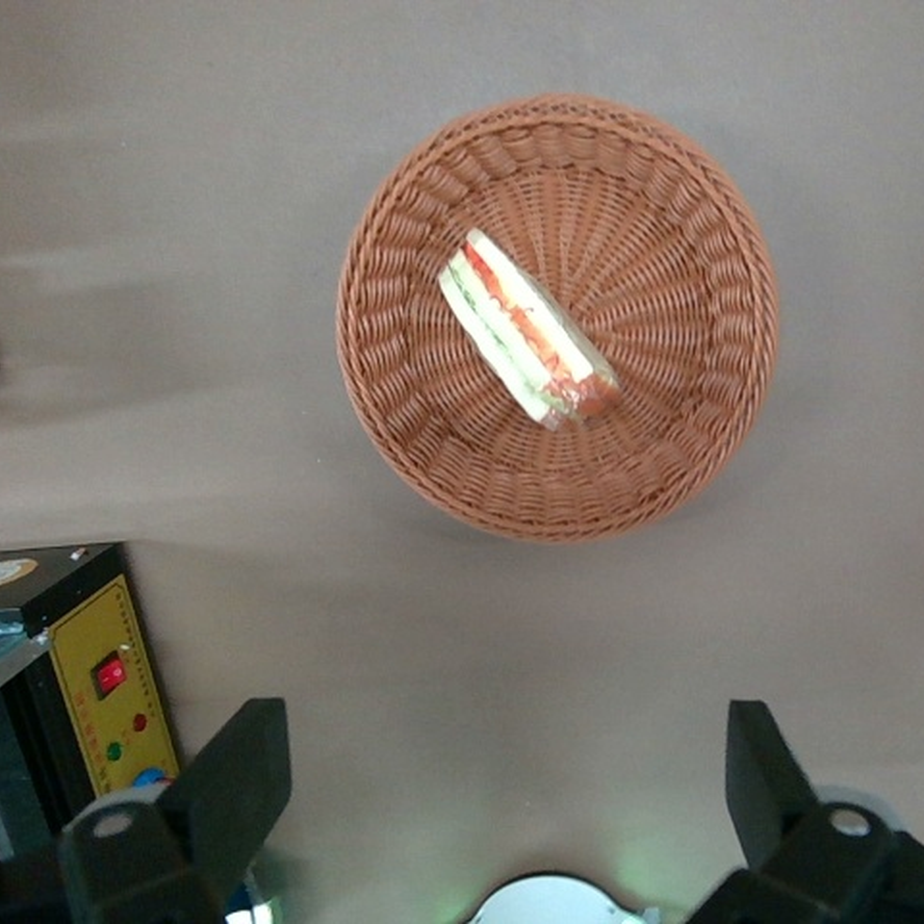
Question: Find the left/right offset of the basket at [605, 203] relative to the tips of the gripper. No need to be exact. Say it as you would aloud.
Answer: Right by four centimetres

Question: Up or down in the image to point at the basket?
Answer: Up

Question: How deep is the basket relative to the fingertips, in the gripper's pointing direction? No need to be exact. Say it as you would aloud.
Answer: Thirty-eight centimetres

